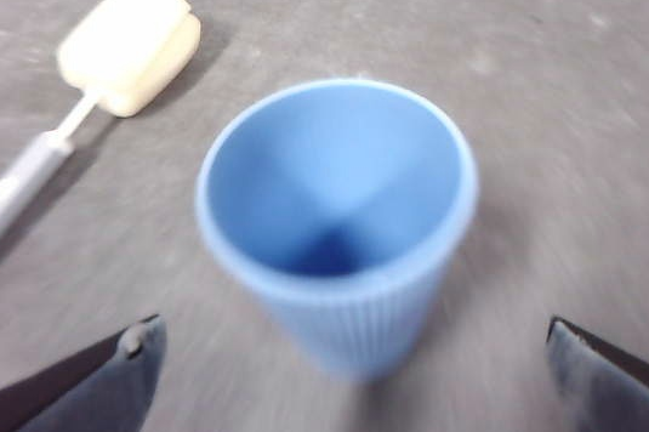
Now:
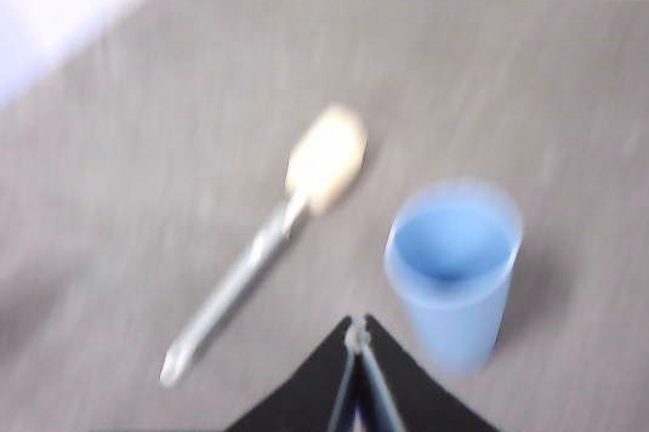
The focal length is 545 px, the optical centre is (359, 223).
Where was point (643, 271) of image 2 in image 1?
[633, 219]
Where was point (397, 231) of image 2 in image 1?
[214, 167]
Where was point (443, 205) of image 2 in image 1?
[310, 111]
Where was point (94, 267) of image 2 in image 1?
out of view
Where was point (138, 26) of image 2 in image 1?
out of view
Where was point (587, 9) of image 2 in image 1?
out of view
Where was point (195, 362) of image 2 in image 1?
out of view
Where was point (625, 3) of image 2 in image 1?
out of view
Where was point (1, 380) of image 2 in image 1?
out of view
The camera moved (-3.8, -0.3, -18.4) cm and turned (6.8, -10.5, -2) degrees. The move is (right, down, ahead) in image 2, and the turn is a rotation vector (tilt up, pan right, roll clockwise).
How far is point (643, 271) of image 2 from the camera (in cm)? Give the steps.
In image 1: (633, 219)
Lens distortion: small
Corrected for the turn = (633, 219) rotated by (-6.8, 10.5, 2) degrees = (774, 300)
Disparity in x = 774 - 643 = 131 px
Pixels from centre = 774 - 359 = 415 px
Depth = (focal length × move right - pixels from centre × move ahead) / disparity = (545 × (-3.8) - 415 × (-18.4)) / 131 = (-2071 - (-7636)) / 131 = 5565 / 131 = 42.5 cm
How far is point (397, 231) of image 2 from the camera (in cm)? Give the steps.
In image 1: (214, 167)
Lens distortion: small
Corrected for the turn = (214, 167) rotated by (-6.8, 10.5, 2) degrees = (318, 230)
Disparity in x = 318 - 397 = -79 px
Pixels from centre = 318 - 359 = -41 px
Depth = (focal length × move right - pixels from centre × move ahead) / disparity = (545 × (-3.8) - (-41) × (-18.4)) / (-79) = (-2071 - 754.4) / (-79) = -2825.4 / (-79) = 35.8 cm
